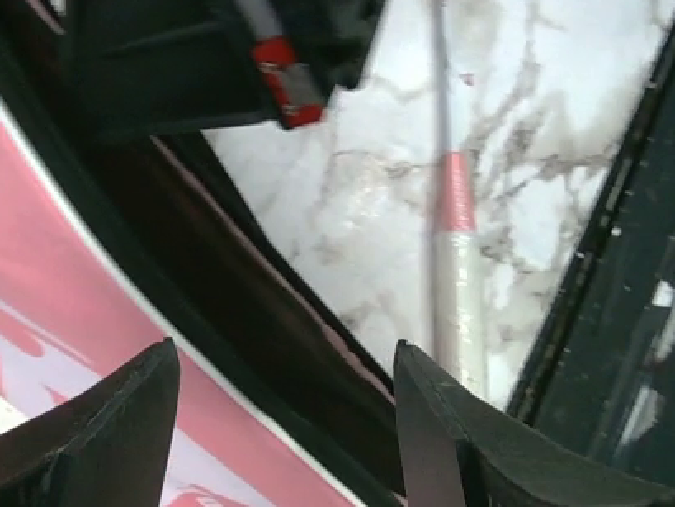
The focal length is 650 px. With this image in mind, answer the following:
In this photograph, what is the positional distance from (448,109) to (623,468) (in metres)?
0.25

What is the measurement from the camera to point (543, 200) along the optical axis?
39.5 centimetres

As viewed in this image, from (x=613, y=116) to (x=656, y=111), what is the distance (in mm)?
33

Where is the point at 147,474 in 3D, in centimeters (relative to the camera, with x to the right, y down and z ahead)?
(-3.6, 4.2, 12.1)

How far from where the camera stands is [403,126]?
14.56 inches

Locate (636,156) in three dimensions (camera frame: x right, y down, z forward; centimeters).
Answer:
(18.8, -6.1, 41.5)

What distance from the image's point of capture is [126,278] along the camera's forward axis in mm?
183

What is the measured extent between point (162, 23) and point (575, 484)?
130 millimetres

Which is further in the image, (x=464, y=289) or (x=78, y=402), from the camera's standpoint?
(x=464, y=289)

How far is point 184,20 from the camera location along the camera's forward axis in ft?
0.48

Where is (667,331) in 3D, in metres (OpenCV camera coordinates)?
(0.212, 0.050, 0.420)

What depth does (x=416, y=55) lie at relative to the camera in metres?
0.37

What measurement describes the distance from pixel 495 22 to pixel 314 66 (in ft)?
0.96

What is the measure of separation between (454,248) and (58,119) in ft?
0.79

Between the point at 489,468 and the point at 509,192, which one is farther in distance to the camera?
the point at 509,192

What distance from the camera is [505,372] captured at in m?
0.39

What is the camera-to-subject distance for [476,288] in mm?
371

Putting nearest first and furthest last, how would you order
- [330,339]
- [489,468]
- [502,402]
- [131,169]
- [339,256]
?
[489,468] → [131,169] → [330,339] → [339,256] → [502,402]

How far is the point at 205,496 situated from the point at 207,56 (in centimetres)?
20.7

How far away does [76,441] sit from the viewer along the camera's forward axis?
0.09 m

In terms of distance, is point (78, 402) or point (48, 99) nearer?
point (78, 402)

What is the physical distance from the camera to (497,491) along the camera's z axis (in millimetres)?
71

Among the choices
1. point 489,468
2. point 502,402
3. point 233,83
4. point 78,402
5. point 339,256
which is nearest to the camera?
point 489,468
